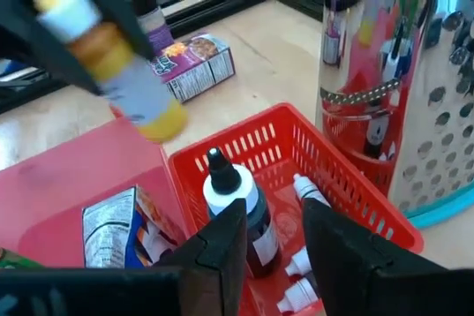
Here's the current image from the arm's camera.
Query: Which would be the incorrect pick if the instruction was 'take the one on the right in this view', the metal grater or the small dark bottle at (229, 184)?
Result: The small dark bottle.
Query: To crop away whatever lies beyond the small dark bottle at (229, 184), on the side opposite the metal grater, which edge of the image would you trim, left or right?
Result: Left.
